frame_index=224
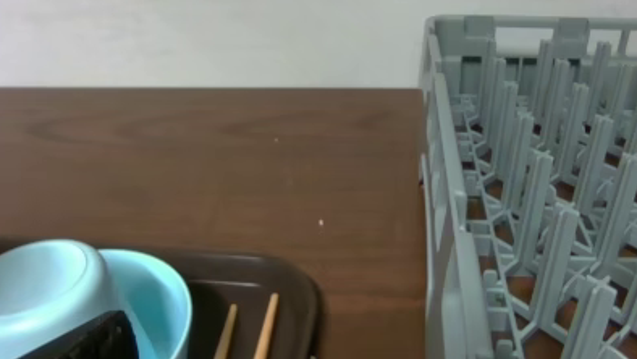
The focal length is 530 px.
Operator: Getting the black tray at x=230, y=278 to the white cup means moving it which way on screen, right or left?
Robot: Left.
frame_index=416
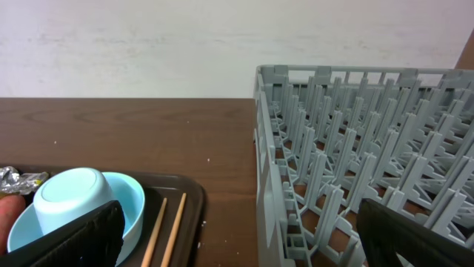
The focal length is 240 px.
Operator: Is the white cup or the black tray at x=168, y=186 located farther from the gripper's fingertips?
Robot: The black tray.
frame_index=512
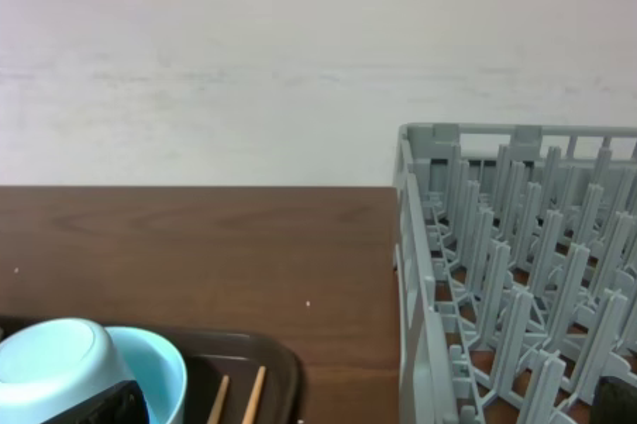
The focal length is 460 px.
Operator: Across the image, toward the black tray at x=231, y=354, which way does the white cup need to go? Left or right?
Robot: Right.
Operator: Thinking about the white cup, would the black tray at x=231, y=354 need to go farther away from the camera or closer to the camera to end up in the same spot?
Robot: Closer.
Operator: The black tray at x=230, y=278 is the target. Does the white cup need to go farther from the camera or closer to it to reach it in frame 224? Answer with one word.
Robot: Farther.
